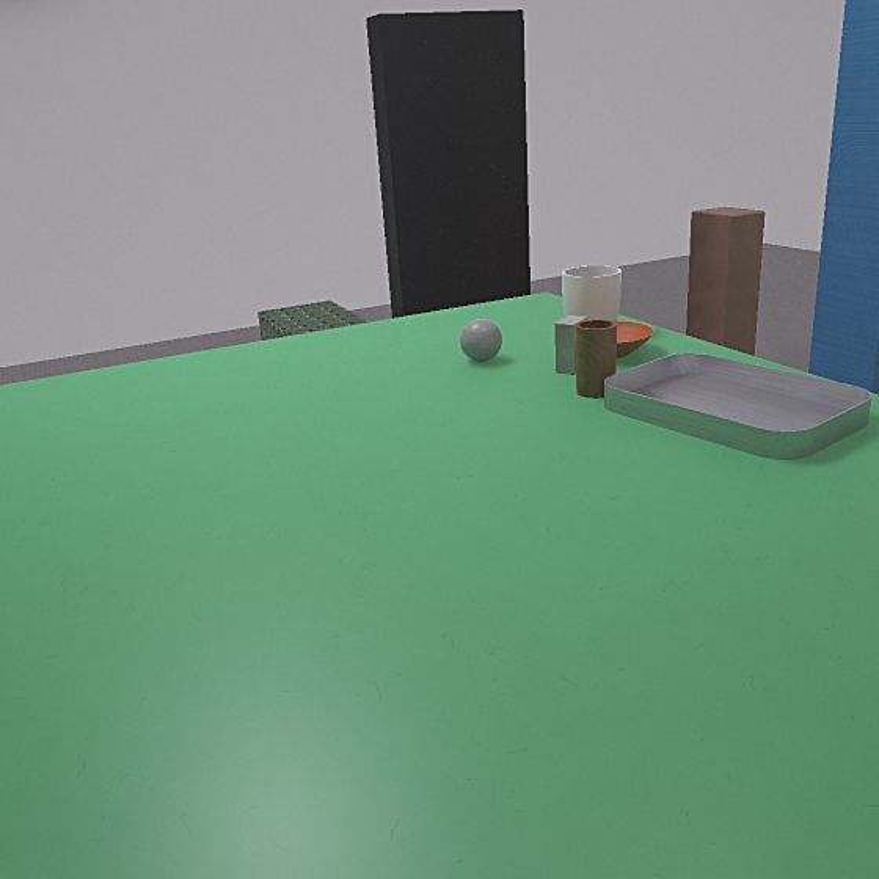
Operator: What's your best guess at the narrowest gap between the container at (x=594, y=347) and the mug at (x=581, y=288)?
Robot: 20 cm
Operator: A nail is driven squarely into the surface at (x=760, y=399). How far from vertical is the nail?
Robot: 0 deg
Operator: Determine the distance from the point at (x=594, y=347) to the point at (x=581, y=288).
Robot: 25 cm
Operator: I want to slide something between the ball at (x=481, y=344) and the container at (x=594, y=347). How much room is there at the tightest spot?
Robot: 15 cm
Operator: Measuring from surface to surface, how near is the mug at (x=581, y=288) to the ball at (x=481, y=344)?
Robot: 12 cm
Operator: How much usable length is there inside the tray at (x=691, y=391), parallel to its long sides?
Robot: 24 cm
